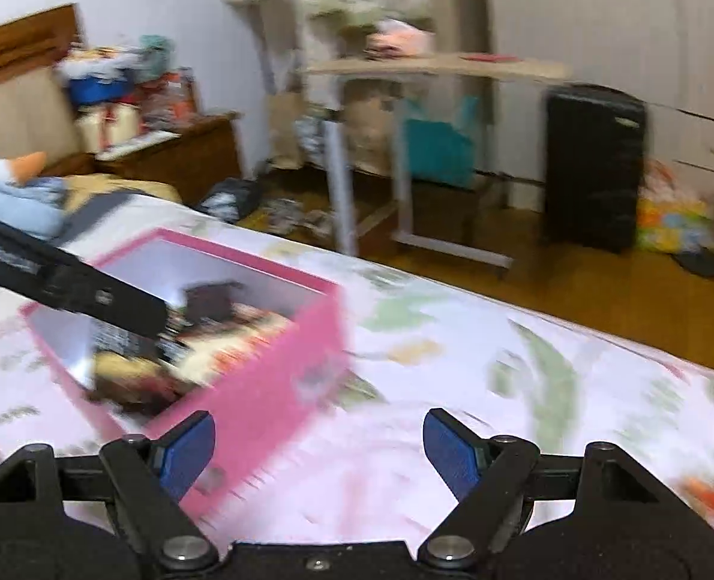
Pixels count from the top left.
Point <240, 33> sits 1634 mm from the camera.
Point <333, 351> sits 382 mm from the camera.
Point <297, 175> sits 1939 mm from the camera.
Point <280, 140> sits 1817 mm from the camera.
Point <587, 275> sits 1294 mm from the camera.
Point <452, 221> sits 1523 mm from the camera.
